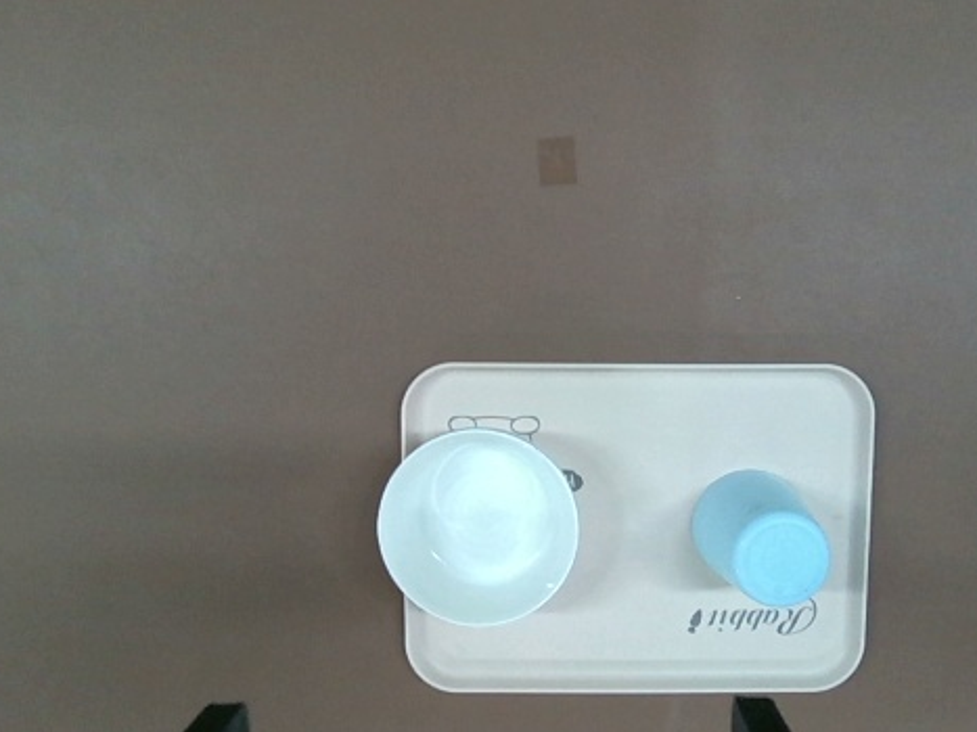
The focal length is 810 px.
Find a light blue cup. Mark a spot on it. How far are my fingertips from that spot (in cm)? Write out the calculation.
Where the fingertips would meet: pixel (495, 714), depth ~ 16.4 cm
Light blue cup: pixel (756, 534), depth ~ 45.1 cm
Forward = object depth - fingertip depth = 45.1 - 16.4 = 28.7 cm
Right of the fingertips ~ 12.7 cm
Down from the fingertips ~ 0.8 cm
Distance = sqrt(forward**2 + right**2 + down**2) = sqrt(28.7**2 + 12.7**2 + 0.8**2) = 31.4 cm
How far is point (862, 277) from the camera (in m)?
0.52
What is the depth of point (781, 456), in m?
0.53
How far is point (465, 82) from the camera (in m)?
0.51
